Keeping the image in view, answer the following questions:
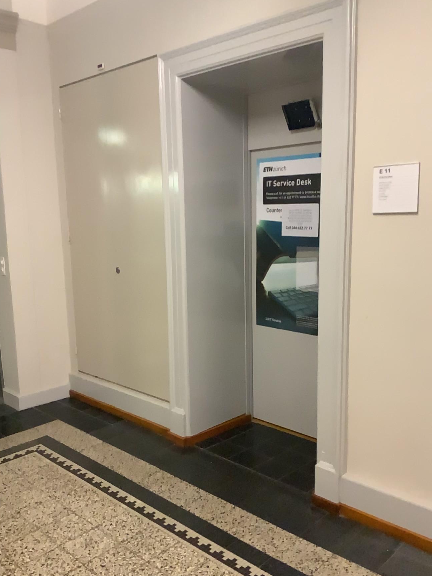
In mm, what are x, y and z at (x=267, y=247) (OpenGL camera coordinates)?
(359, 284, -3742)

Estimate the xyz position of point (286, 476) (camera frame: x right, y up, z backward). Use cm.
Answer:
(41, -111, -309)

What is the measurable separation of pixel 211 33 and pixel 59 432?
2797mm

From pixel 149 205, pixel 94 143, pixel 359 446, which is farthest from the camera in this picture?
pixel 94 143

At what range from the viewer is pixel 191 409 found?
11.7 feet

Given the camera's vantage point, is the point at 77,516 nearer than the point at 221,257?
Yes

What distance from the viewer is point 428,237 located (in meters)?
2.29

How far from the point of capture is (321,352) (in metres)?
2.70

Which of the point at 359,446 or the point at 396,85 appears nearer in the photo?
the point at 396,85

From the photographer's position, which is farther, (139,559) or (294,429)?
(294,429)

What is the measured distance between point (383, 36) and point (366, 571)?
91.7 inches

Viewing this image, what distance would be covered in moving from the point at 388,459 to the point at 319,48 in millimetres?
2119

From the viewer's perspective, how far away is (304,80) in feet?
10.5

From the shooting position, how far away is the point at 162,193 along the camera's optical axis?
3439 millimetres

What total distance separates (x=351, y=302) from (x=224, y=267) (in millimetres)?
1285

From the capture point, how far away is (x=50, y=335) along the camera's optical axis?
4395 millimetres

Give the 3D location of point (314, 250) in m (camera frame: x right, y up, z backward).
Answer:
(0.64, 0.25, -3.44)

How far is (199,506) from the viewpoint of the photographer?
2.78 m

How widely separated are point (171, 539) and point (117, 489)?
0.57 metres

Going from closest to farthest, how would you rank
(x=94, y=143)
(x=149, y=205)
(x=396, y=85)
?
(x=396, y=85) → (x=149, y=205) → (x=94, y=143)

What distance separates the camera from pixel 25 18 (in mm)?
4034

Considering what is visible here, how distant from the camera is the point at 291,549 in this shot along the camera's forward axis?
7.93ft

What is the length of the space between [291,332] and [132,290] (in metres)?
1.18
